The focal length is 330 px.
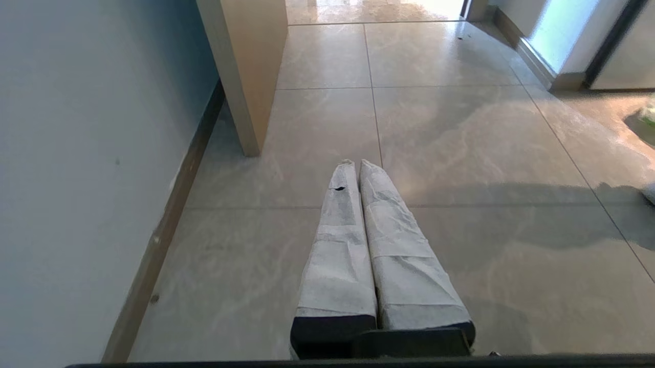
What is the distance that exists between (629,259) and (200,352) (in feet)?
3.35

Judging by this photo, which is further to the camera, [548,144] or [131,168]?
[548,144]

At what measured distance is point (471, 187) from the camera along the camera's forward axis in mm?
977

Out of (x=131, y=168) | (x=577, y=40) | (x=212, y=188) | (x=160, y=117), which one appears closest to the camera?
(x=131, y=168)

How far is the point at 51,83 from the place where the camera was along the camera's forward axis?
533 mm

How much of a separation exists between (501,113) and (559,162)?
0.904ft

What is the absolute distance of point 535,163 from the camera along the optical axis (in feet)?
3.39

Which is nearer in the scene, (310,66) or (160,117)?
(160,117)

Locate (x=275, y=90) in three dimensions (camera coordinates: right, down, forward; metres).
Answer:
(-0.214, -0.400, 1.347)

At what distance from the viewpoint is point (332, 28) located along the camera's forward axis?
1.71m

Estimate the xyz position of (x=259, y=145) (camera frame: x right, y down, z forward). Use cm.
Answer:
(-22.0, -13.9, 106.7)

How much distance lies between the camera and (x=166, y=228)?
859 mm

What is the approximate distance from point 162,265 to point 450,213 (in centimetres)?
76.5

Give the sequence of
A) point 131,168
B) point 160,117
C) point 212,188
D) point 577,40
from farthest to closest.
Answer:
point 577,40 > point 212,188 > point 160,117 > point 131,168

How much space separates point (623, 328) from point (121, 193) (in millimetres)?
1099

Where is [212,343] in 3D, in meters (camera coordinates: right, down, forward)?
(-0.248, 0.329, 0.711)

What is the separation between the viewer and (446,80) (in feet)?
4.46

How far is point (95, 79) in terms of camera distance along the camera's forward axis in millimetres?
634

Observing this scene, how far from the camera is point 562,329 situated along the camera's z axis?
0.71m

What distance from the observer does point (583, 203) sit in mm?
923

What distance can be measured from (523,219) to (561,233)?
0.09 metres

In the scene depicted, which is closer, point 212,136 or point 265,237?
point 265,237

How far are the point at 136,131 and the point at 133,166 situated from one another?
8.4 centimetres
